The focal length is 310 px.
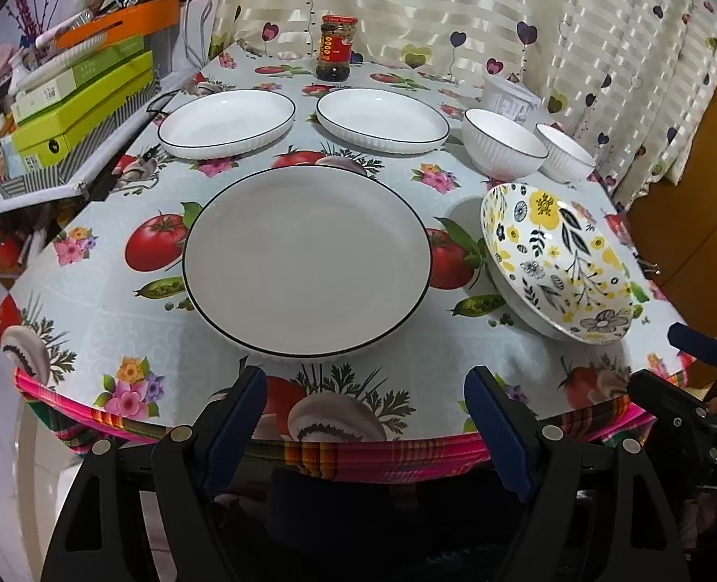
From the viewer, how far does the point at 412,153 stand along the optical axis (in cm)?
32.8

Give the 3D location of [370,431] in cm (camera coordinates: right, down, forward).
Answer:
(0.7, 8.2, 16.5)

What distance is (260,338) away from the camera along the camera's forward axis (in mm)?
171

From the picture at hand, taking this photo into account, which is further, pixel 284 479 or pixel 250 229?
pixel 284 479

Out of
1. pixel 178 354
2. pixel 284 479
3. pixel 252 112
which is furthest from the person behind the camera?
pixel 252 112

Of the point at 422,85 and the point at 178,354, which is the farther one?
the point at 422,85

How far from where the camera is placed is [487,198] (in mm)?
233

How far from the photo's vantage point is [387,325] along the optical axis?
0.179 metres

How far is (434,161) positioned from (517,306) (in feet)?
0.744

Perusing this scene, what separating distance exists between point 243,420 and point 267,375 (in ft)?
0.315

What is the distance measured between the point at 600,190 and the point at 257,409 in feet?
1.980

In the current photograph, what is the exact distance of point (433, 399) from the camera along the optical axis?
18.3 centimetres

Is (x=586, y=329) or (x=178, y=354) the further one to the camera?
(x=586, y=329)

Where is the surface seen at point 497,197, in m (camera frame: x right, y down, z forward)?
(0.124, -0.084, 0.247)

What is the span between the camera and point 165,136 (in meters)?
0.287

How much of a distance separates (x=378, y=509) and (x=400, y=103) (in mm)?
532

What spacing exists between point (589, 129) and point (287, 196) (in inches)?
39.83

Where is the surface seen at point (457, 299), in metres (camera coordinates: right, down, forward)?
(0.077, 0.007, 0.232)

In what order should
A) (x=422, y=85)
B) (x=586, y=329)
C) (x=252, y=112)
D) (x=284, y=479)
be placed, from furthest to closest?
(x=422, y=85) → (x=252, y=112) → (x=284, y=479) → (x=586, y=329)

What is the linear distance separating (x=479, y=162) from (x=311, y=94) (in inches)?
11.62

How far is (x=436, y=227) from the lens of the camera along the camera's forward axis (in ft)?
0.906

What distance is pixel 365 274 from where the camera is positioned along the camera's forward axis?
224 millimetres

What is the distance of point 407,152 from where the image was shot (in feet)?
1.053
